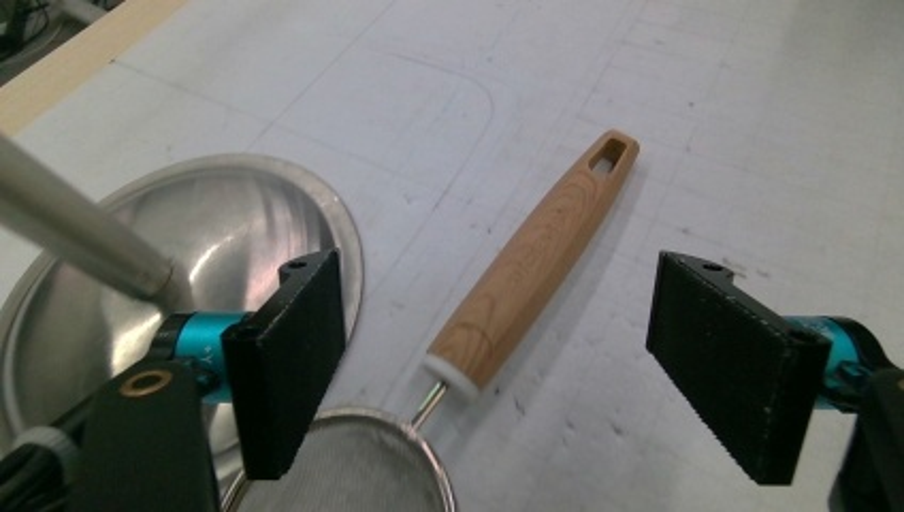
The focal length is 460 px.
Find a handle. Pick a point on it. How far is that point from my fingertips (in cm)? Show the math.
Where the fingertips would meet: pixel (491, 286), depth ≈ 11.4 cm
Handle: pixel (534, 265), depth ≈ 15.6 cm
Forward = object depth - fingertip depth = 15.6 - 11.4 = 4.2 cm
Right of the fingertips ≈ 1.8 cm
Down from the fingertips ≈ -0.4 cm
Distance = √(forward² + right² + down²) = √(4.2² + 1.8² + (-0.4)²) = 4.6 cm
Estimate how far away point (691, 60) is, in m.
0.22
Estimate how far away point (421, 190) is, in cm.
19.9
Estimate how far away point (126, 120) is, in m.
0.24
